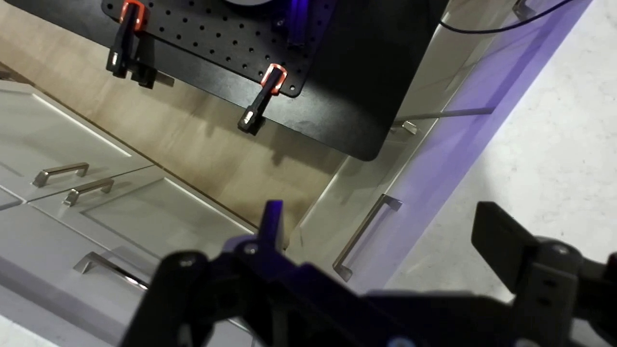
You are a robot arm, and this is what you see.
### The point at 30,30 — depth?
Approximately 1.199m

### The point at 200,242 — depth?
Approximately 0.865m

### The point at 344,225 — depth?
Approximately 0.721m

### The point at 518,213 — depth?
Approximately 0.391m

### The point at 9,333 — depth?
Approximately 0.357m

### The point at 339,54 — depth?
Approximately 0.539m

